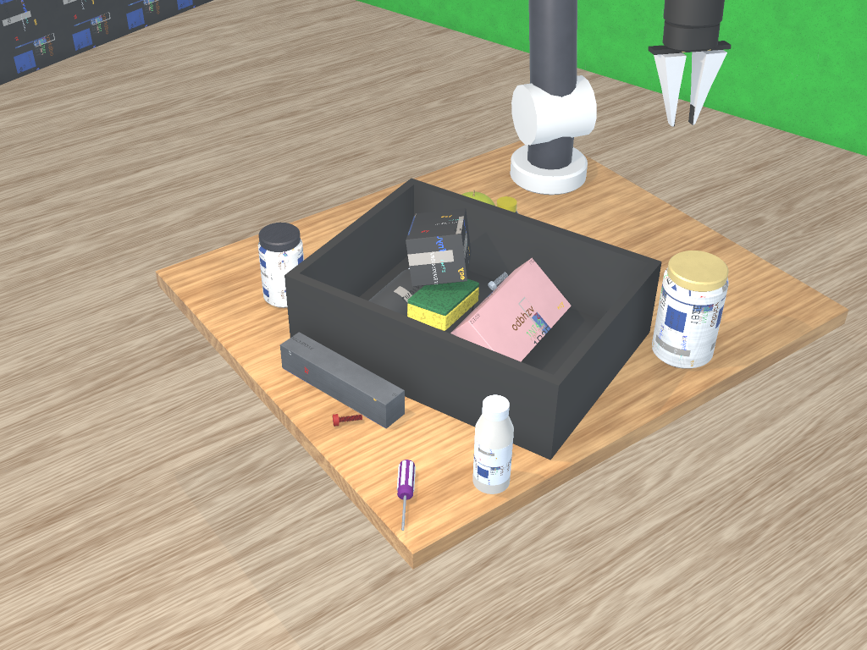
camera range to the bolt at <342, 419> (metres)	1.34
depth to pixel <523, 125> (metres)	1.75
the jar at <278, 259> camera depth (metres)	1.47
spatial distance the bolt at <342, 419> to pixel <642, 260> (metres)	0.45
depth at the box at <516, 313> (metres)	1.42
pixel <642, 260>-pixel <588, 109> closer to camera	pixel <642, 260>
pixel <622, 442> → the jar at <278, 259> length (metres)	0.53
